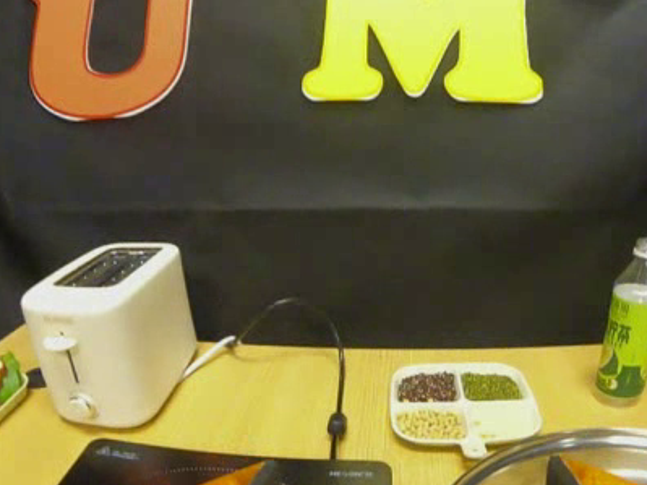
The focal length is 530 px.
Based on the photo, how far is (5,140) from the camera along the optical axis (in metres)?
0.708

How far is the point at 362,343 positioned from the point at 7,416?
1.666 ft

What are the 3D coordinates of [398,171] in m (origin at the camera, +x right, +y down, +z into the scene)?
(0.099, -0.110, 0.692)

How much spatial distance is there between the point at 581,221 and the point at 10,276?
0.924 meters

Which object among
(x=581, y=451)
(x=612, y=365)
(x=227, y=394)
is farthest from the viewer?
(x=227, y=394)

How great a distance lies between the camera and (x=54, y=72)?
68.3cm

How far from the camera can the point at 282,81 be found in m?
0.680

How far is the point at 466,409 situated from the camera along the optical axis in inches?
17.60

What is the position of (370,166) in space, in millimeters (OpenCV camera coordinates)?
(62, -117, 694)

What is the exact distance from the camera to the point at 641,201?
0.661m

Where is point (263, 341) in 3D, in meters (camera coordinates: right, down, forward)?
(-0.092, 0.164, 0.750)

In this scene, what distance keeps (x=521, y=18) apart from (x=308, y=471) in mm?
682

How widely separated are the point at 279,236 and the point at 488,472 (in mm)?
493

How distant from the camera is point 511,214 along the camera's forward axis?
27.15 inches

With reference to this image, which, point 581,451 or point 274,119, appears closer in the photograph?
point 581,451

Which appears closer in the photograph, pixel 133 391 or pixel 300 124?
pixel 133 391

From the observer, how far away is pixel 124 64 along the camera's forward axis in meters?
0.689

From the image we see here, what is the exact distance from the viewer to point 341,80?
2.233ft

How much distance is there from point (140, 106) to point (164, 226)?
20.0 cm

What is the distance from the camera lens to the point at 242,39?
2.198 feet

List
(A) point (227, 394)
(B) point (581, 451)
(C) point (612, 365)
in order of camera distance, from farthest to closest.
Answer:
(A) point (227, 394)
(C) point (612, 365)
(B) point (581, 451)

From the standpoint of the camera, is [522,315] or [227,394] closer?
[227,394]

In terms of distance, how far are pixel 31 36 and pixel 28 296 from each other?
52.0 centimetres
